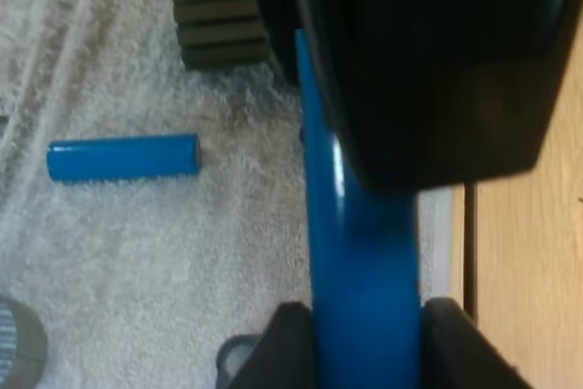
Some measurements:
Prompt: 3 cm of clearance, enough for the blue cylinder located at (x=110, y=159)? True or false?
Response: true

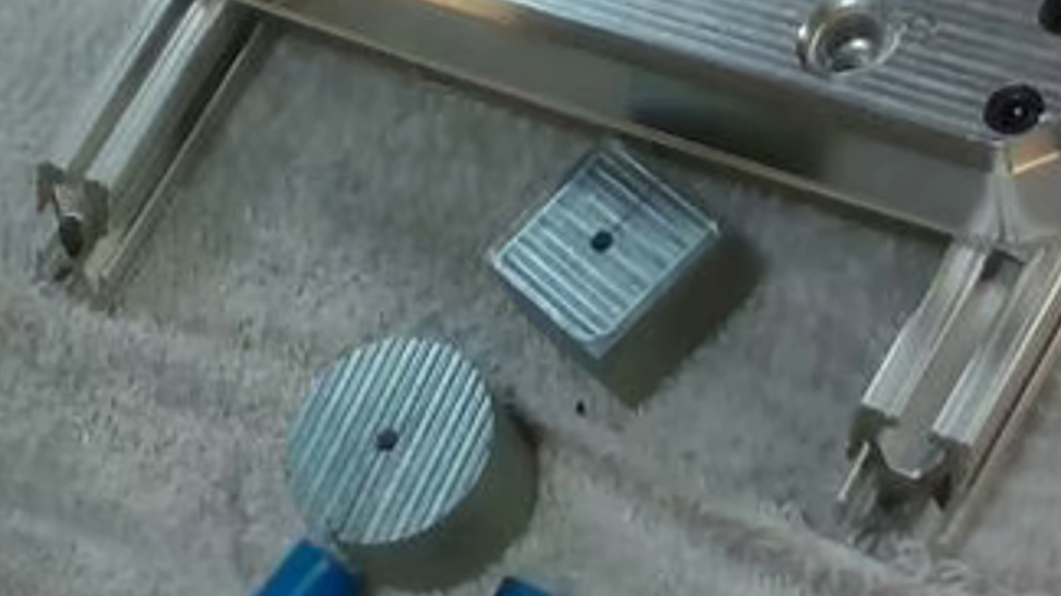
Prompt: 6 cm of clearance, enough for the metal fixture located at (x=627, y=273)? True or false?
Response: true

